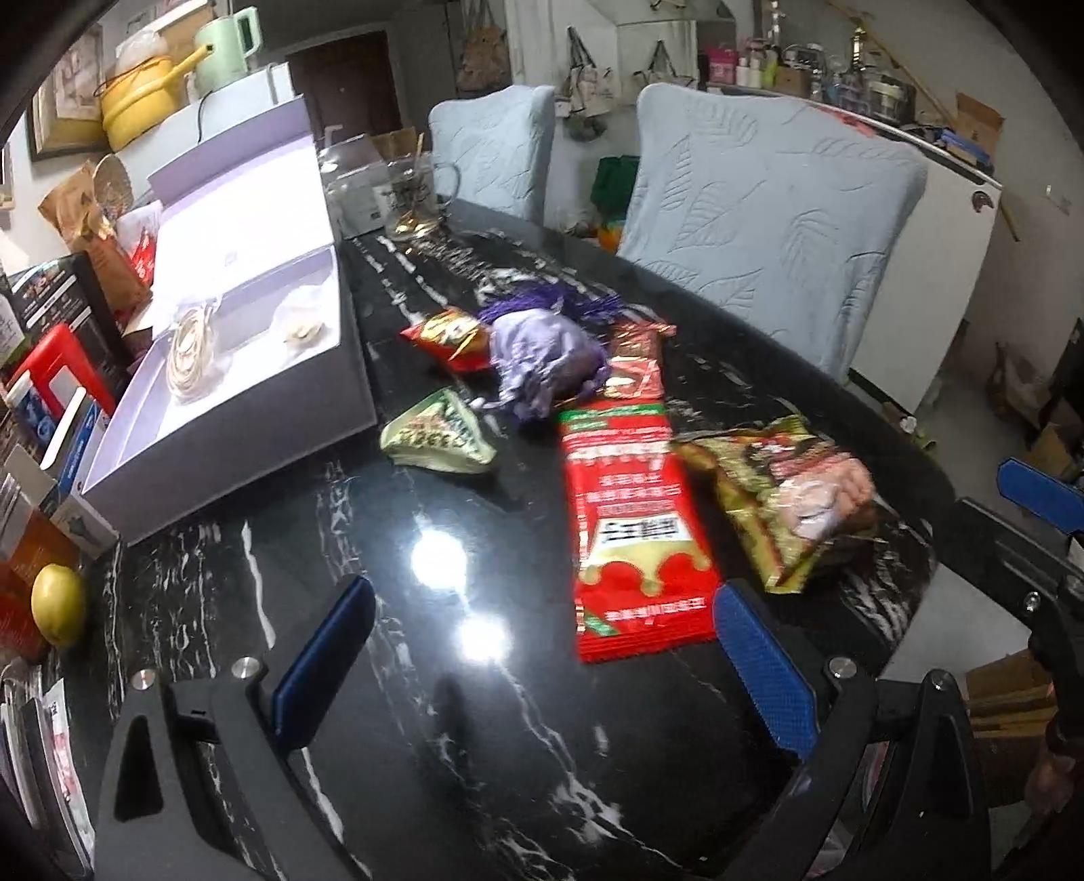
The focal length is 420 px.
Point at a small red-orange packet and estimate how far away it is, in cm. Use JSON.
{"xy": [451, 336], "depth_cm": 23.5}
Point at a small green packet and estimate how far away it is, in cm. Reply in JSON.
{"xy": [440, 436], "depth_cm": 18.9}
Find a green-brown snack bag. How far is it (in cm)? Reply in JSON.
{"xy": [792, 495], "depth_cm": 13.0}
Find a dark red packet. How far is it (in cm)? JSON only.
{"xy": [634, 362], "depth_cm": 23.5}
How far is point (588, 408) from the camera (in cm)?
21.4
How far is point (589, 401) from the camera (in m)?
0.222
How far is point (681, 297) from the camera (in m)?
0.306
